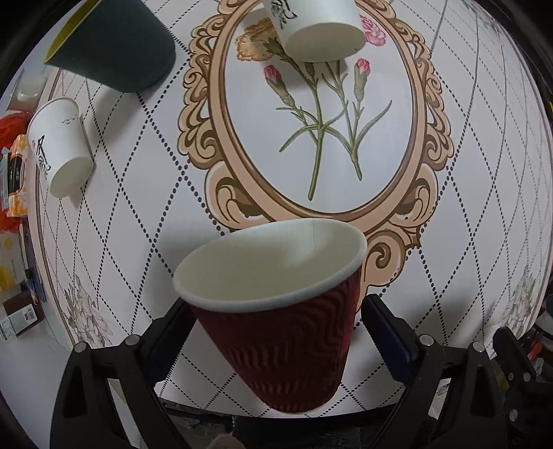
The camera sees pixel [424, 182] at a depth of 0.12 metres.
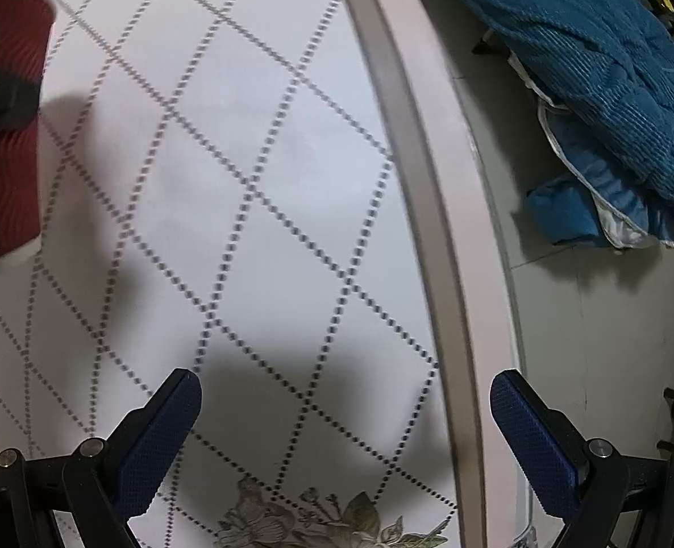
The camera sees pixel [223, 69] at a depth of 0.15 metres.
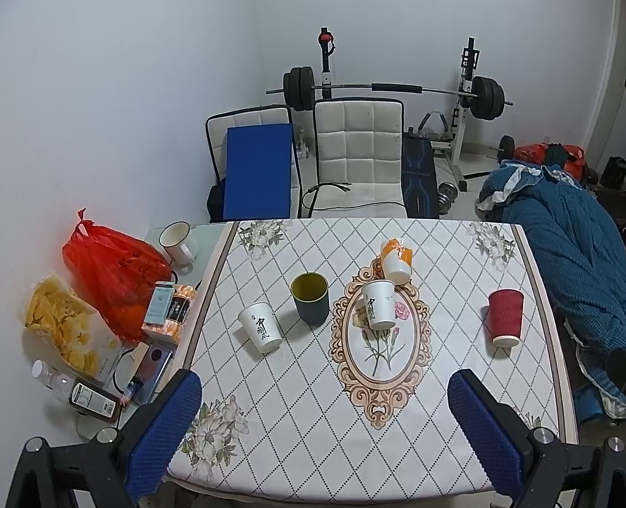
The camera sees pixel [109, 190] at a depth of 0.68 metres.
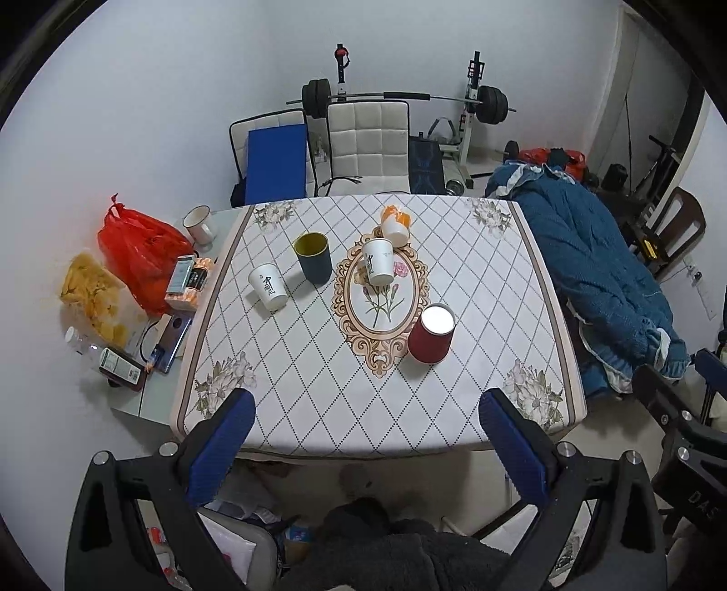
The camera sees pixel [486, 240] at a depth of 0.67 metres.
